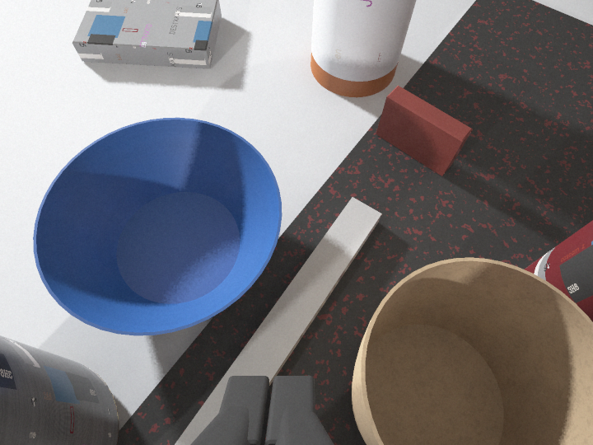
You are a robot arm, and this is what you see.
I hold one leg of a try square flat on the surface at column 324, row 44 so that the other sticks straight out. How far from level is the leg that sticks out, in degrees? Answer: 0
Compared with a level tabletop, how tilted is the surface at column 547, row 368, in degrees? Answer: 85
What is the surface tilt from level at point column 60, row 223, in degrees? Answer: 61
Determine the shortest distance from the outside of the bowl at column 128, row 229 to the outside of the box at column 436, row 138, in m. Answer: 0.086
